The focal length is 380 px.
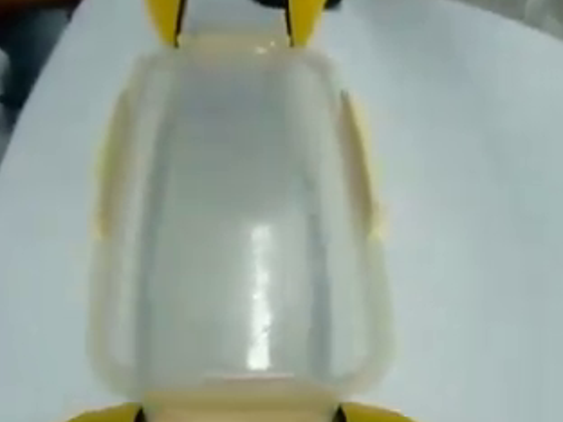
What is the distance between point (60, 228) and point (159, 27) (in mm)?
144

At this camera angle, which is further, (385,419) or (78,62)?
(78,62)

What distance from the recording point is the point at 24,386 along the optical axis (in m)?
0.172

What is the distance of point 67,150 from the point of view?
0.252m

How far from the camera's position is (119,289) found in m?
0.204

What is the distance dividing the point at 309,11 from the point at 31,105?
0.808 ft

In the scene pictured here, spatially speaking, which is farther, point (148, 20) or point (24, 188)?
point (148, 20)

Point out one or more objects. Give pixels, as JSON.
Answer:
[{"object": "container", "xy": [240, 215]}]

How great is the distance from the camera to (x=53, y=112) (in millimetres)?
268

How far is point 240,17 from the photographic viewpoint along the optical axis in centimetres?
34.8

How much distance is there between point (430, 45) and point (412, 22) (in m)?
0.044

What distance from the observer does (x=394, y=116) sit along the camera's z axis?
30.5 centimetres

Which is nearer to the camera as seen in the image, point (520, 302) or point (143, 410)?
point (143, 410)

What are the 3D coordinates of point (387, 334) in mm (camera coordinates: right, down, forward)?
(65, 74, 218)

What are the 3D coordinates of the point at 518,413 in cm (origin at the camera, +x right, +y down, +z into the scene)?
(17.0, 13.6, 20.0)

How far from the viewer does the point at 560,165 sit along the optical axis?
0.316 meters

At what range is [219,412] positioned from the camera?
0.106m

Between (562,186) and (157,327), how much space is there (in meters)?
0.373
